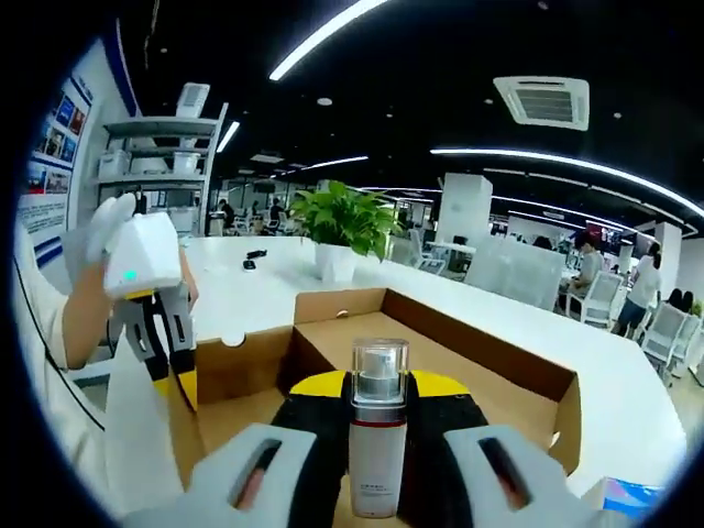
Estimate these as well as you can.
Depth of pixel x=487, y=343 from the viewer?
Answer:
I'd say 0.241 meters.
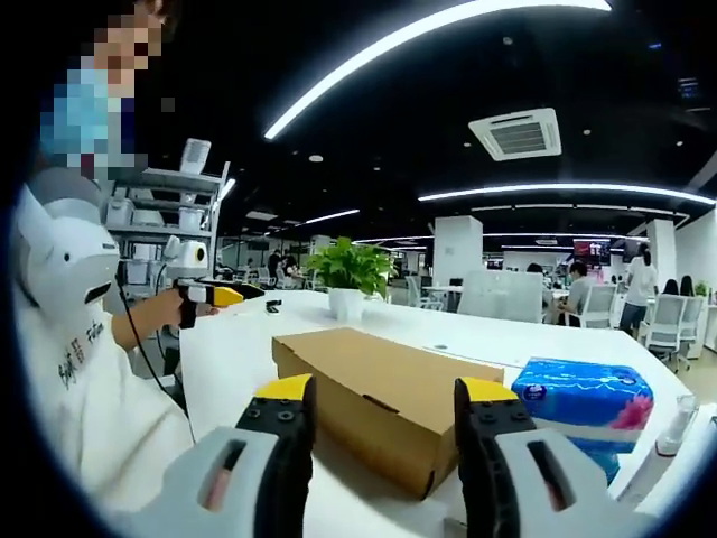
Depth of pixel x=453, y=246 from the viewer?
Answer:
I'd say 5.776 meters.
